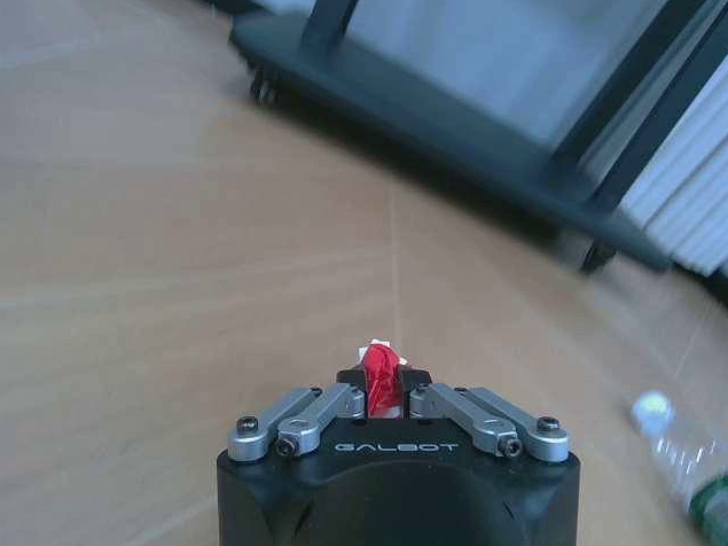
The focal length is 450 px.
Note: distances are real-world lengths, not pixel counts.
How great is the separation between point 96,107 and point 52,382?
0.31 metres

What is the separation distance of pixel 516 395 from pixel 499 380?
18 mm

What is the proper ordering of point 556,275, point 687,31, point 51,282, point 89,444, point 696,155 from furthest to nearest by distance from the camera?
point 696,155 > point 687,31 > point 556,275 > point 51,282 > point 89,444

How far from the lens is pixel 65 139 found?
1.165 feet

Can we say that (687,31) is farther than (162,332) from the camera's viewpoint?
Yes

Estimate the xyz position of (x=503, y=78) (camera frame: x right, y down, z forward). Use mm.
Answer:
(298, -415, 960)

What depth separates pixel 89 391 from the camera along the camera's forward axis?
0.21 meters

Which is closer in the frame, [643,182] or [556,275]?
[556,275]

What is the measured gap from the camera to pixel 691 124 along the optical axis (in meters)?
0.84

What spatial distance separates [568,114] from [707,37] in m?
0.35

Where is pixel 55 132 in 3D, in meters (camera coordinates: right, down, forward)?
(-0.248, -0.113, 0.355)

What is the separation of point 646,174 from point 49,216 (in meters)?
0.99

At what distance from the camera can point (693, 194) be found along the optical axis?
92.1cm

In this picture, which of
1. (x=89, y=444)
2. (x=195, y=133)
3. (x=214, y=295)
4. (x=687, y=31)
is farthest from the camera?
(x=687, y=31)

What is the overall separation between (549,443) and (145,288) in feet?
0.81

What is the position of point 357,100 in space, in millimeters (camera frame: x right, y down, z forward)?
(-9, -216, 563)

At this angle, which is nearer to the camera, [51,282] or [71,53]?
[51,282]

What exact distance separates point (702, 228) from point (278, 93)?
921 millimetres

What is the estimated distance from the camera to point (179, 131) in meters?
0.46

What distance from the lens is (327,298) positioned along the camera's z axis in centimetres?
35.5

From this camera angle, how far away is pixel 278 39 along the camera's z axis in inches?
22.74

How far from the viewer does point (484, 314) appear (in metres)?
0.45

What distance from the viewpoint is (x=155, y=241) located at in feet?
1.03
